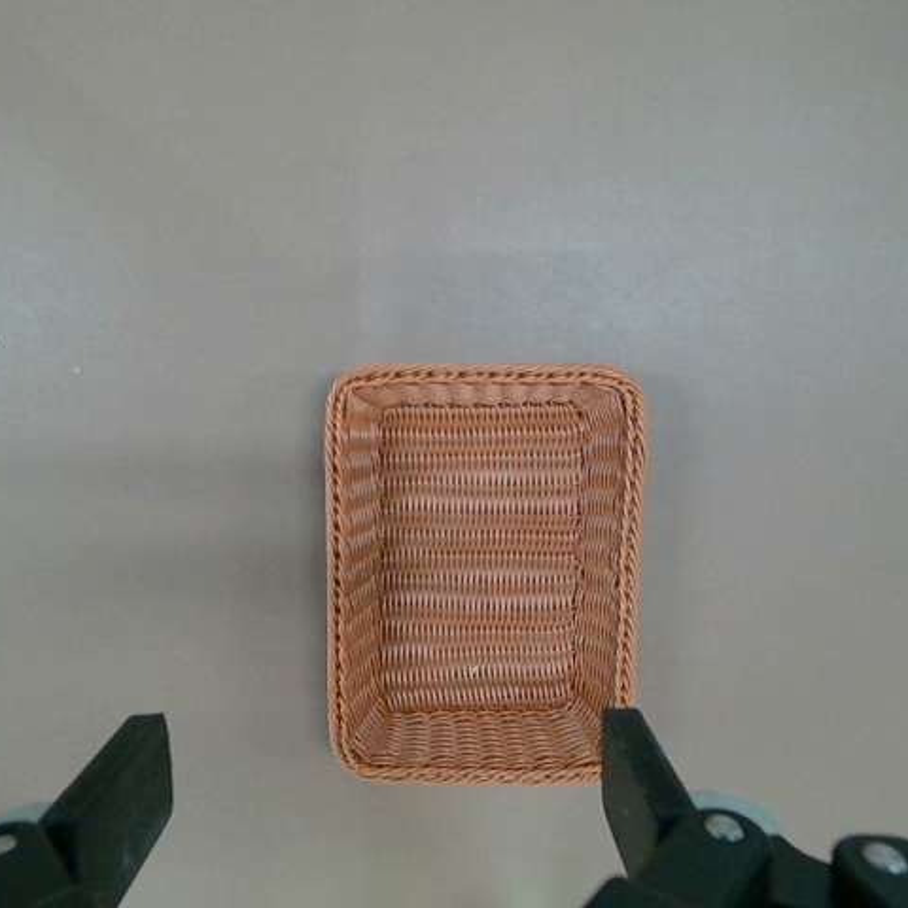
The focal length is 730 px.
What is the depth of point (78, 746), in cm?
65.5
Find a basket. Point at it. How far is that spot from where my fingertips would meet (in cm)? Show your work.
Where the fingertips would meet: pixel (387, 723), depth ≈ 16.4 cm
Basket: pixel (483, 483), depth ≈ 61.5 cm
Forward = object depth − fingertip depth = 61.5 − 16.4 = 45.1 cm
Right of the fingertips ≈ 5.0 cm
Down from the fingertips ≈ -3.8 cm
Distance = √(forward² + right² + down²) = √(45.1² + 5.0² + (-3.8)²) = 45.5 cm
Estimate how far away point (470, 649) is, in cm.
63.4
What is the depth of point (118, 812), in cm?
12.4
